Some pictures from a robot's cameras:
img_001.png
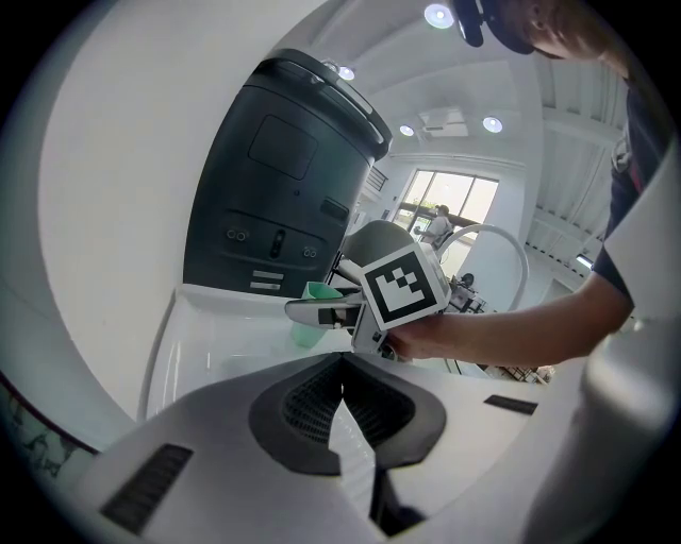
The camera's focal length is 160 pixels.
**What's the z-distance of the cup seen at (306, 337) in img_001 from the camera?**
8.8 inches

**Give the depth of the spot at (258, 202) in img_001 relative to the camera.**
14.1 inches

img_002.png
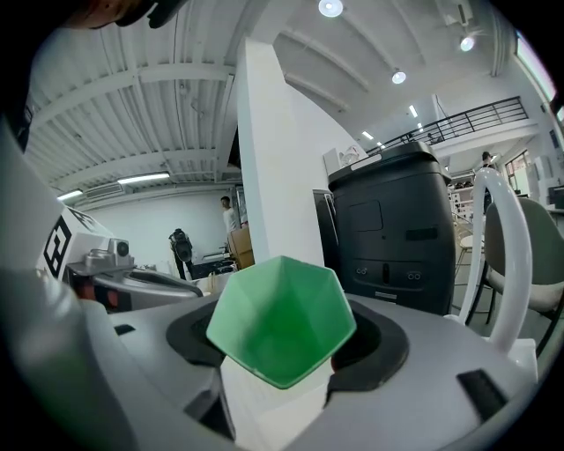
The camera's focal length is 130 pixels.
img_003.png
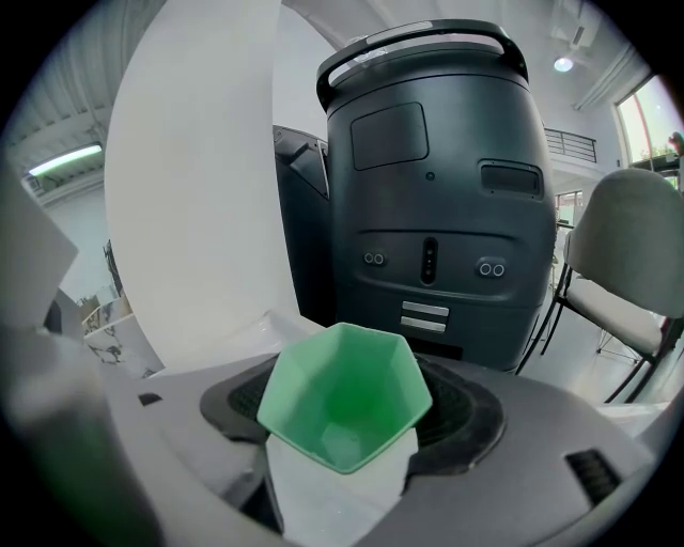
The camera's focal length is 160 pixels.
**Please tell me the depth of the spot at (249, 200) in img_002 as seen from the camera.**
20.8 inches

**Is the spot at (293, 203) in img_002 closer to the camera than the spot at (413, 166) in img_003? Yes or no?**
No

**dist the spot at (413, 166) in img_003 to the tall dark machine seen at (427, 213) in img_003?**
3.6 inches

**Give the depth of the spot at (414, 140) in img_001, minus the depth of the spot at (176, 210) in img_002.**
61.4 inches

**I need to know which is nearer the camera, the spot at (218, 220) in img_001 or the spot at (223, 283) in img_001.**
The spot at (218, 220) in img_001

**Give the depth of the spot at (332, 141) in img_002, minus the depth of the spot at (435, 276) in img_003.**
73.7 inches

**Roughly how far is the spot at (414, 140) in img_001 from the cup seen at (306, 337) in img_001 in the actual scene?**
290.2 inches

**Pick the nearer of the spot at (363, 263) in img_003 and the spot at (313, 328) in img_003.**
The spot at (313, 328) in img_003

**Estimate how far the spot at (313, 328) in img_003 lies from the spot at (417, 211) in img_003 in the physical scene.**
10.3 inches

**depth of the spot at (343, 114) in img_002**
180.6 inches

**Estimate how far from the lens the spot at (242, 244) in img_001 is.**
15.1 inches

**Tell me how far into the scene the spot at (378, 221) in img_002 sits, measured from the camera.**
18.5 inches

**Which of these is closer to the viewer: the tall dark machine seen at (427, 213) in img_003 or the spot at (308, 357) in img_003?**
The spot at (308, 357) in img_003

